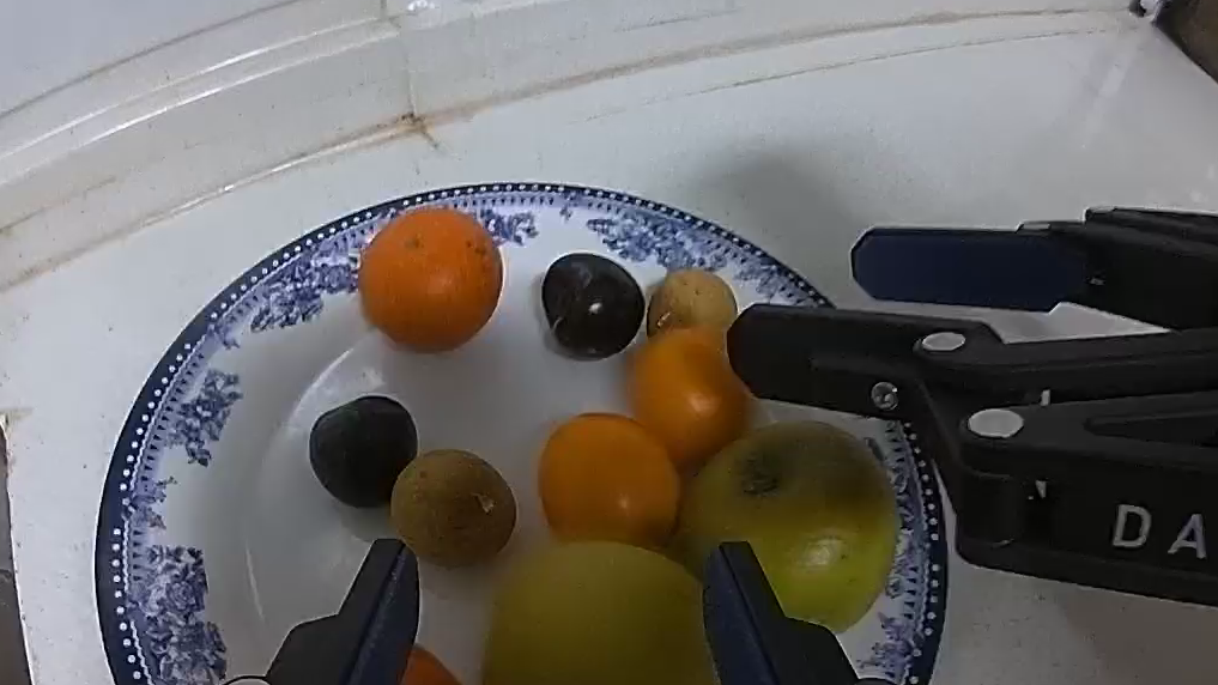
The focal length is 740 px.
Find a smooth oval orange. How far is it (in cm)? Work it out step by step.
Position in the image: (432, 264)
Opposite edges: (381, 328), (483, 226)
Span in pixels = sqrt((483 - 381)^2 + (328 - 226)^2) = 144 px
Actual span: about 4.0 cm
Distance = focal length * actual span / span in pixels = 740 * 4.0 / 144 = 20.6 cm
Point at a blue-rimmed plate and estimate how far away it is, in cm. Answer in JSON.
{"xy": [219, 539], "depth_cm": 16.6}
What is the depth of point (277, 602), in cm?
16.0
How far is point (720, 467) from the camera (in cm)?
15.1
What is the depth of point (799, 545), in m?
0.135
